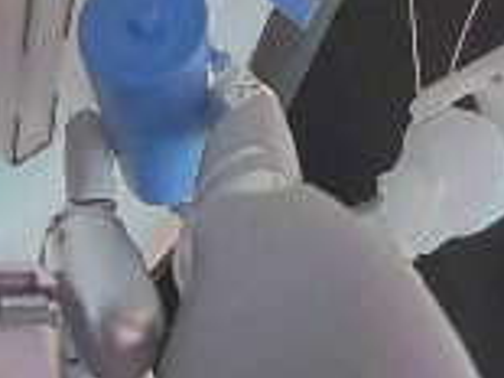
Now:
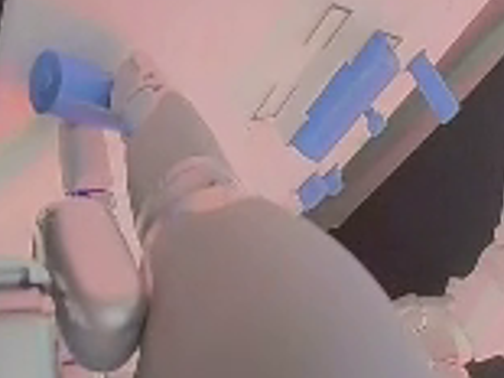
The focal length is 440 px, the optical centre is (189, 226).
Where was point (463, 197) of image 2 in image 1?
[377, 75]
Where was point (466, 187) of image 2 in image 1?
[378, 64]
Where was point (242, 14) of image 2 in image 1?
out of view
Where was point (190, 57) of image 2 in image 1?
out of view
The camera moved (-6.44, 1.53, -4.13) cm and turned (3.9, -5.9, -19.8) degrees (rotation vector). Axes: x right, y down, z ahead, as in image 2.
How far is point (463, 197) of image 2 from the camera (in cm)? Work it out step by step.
Same point in image 1: (377, 75)
Lens distortion: too large to triangulate
Depth by eye ≈ 74.1 cm
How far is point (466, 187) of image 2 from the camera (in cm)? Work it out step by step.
Same point in image 1: (378, 64)
Lens distortion: too large to triangulate
Depth by eye ≈ 73.3 cm
